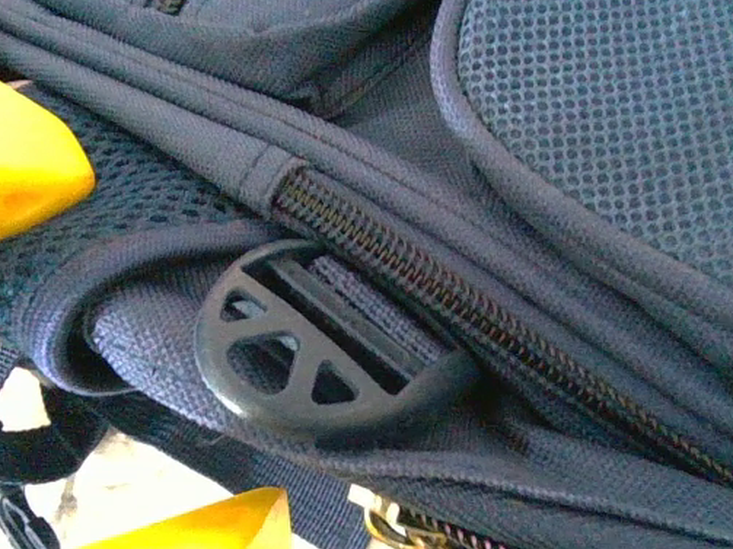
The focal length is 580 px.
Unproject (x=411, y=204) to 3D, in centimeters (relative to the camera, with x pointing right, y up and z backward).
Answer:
(0.7, 1.1, -8.9)

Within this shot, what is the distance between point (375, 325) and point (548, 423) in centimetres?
2.8

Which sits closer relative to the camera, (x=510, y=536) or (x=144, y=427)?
(x=510, y=536)

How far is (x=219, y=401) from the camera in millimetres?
71

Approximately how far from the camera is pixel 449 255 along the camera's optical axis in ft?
0.283

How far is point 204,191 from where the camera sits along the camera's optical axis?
0.097 m

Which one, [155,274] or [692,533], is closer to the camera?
[692,533]

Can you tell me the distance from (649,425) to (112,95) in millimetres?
103

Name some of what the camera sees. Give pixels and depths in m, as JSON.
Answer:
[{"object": "black plastic strap buckle", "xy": [315, 348], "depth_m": 0.075}, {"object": "closed zip", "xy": [410, 262], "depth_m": 0.085}]

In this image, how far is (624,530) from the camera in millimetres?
59

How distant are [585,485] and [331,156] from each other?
61 mm

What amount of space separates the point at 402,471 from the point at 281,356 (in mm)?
23

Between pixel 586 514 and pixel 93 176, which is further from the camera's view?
pixel 93 176

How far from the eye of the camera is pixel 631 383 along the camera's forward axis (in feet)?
0.243

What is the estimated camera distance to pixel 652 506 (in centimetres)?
6.1

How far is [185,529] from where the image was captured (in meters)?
0.069

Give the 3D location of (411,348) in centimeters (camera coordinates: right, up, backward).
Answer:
(0.6, -1.1, -8.1)

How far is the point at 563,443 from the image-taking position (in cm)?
7.1
